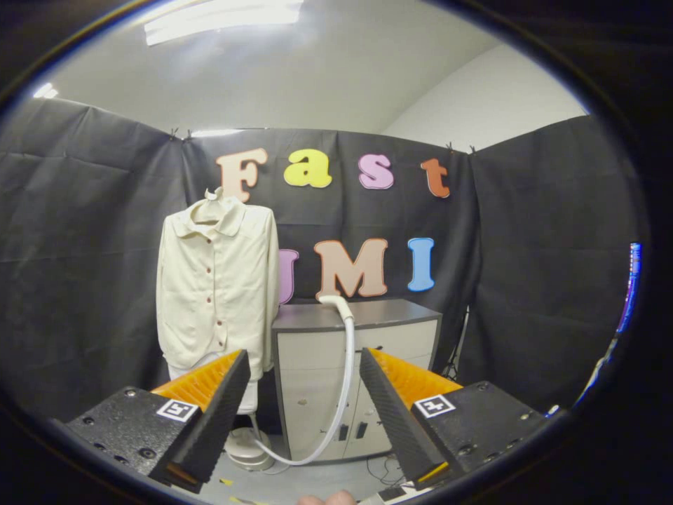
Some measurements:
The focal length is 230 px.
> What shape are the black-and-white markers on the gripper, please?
Square
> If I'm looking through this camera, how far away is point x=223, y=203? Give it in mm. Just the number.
676
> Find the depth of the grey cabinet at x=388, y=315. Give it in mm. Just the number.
704
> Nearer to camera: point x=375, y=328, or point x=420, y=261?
point x=375, y=328
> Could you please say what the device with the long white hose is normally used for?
Steaming wrinkles out of clothes
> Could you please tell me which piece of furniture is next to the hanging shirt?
A cabinet
